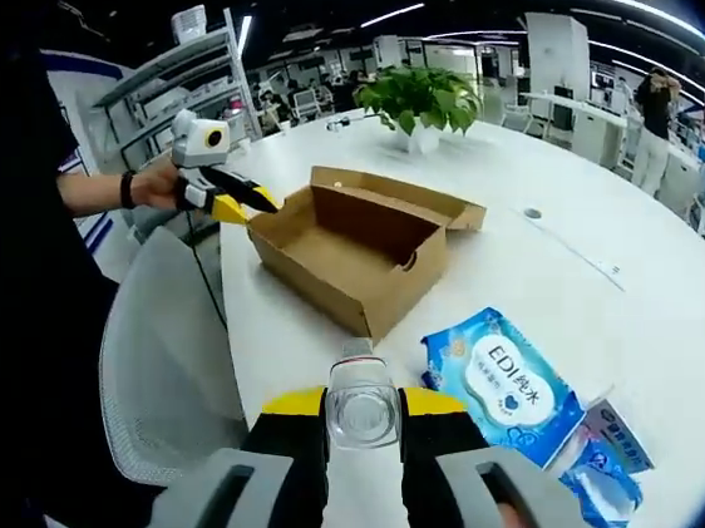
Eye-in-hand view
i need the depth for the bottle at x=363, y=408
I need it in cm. About 8 centimetres.
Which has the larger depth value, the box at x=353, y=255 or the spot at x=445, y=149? The spot at x=445, y=149.
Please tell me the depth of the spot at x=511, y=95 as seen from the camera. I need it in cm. About 368 centimetres.
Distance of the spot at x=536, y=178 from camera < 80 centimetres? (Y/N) Y.
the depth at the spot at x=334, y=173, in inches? About 20 inches.
